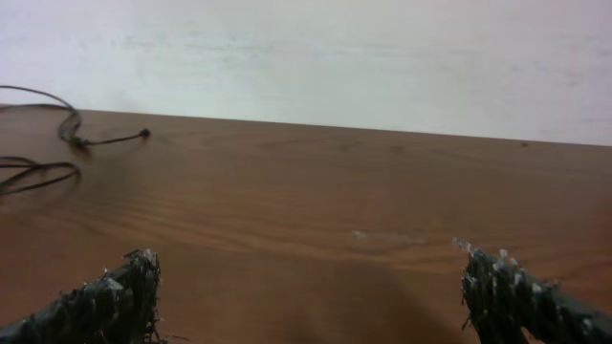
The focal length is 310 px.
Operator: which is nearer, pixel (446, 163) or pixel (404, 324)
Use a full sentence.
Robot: When pixel (446, 163) and pixel (404, 324) are compared by distance to the camera, the closer is pixel (404, 324).
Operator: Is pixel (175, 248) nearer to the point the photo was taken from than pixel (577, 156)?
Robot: yes
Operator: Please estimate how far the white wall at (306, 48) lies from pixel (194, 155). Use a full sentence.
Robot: The distance separating the white wall at (306, 48) and pixel (194, 155) is roughly 10.6 inches.
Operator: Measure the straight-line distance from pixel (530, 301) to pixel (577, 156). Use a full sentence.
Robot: Measured in 3D, the distance from pixel (530, 301) to pixel (577, 156) is 24.6 inches.
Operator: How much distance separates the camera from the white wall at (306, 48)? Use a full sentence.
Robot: From where the picture was taken, the white wall at (306, 48) is about 21.6 inches away.
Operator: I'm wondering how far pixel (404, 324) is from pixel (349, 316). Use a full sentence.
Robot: The distance from pixel (349, 316) to pixel (404, 324) is 1.8 inches.
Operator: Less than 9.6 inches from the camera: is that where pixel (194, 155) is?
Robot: no
